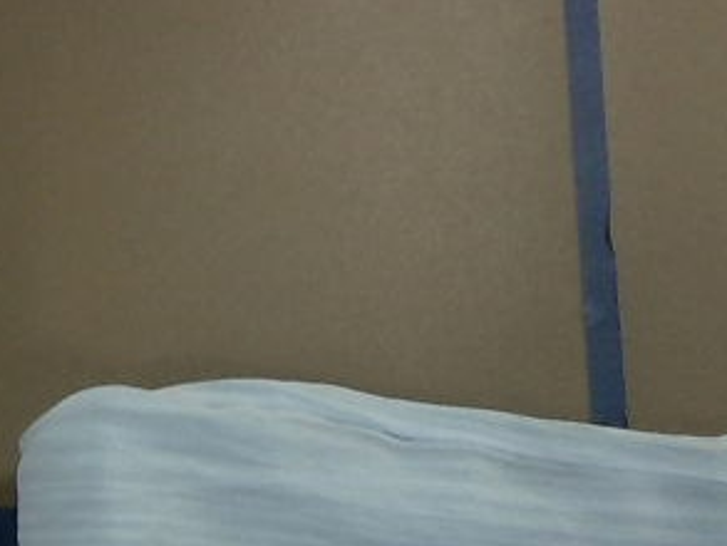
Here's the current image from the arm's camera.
ok so pixel 78,311 and pixel 723,269, which one is further away from the camera in this shot
That would be pixel 723,269.
Say the depth of pixel 504,269.
Somewhere near 291 mm.
Compute the depth of pixel 522,477 in camera coordinates.
265 mm.
What's the range from the camera to pixel 604,475?
272 mm or so.
Could you work out the distance between pixel 78,311 and pixel 604,475?
126 mm
Range to pixel 365,172?
Somewhere near 287 mm.
how far pixel 224,174 from pixel 504,269
Straight line: 73 mm.
